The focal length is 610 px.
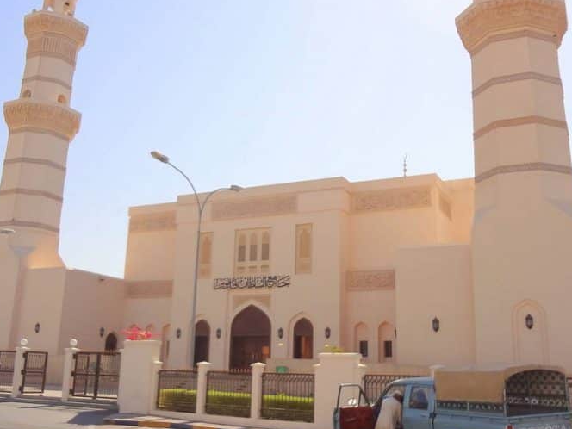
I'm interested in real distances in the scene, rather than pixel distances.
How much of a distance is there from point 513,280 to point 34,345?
20608 millimetres

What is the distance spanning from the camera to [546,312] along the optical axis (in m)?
17.4

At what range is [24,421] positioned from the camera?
14270 millimetres

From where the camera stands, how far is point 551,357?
17.1 meters

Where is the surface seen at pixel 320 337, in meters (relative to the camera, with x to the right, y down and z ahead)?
(1.40, 4.90, 24.81)

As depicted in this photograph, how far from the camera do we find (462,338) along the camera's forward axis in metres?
19.4

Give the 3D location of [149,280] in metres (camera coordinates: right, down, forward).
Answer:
(-6.87, 3.31, 31.14)

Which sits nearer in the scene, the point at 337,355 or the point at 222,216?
the point at 337,355

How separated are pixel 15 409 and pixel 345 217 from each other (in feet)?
47.3

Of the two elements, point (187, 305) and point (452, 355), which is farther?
point (187, 305)

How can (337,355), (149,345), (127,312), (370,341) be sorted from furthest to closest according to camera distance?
1. (127,312)
2. (370,341)
3. (149,345)
4. (337,355)

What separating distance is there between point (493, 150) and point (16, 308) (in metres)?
21.4

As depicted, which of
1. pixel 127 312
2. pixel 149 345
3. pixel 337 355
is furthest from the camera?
pixel 127 312

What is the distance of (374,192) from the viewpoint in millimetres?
26290

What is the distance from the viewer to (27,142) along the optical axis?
2852 centimetres

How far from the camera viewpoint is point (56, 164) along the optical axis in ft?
95.6

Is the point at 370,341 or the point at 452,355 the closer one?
the point at 452,355

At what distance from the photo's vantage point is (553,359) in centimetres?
1704

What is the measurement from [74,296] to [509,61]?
20.6 meters

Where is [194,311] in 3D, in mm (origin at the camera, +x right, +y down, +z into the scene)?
(-2557, 2698, 17296)

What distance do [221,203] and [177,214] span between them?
2163 mm

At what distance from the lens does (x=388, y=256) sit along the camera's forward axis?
25.2 m

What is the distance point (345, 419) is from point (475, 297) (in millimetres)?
9927
